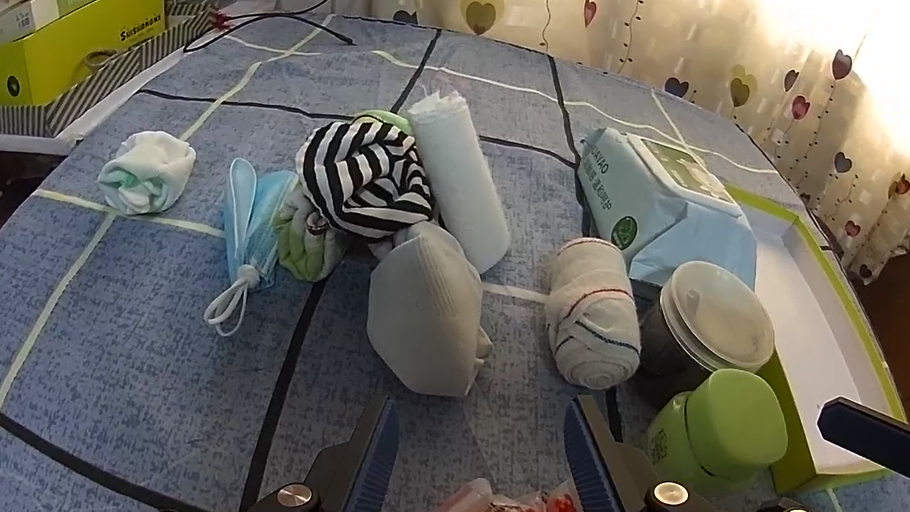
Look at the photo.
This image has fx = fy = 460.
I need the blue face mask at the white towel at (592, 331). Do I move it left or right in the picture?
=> right
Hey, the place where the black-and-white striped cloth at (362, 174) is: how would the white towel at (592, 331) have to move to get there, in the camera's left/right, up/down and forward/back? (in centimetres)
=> 10.6 centimetres to the left, 7.2 centimetres up, 0.5 centimetres back
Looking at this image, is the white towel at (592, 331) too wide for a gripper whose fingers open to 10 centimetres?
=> no
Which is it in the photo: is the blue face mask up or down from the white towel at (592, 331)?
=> up
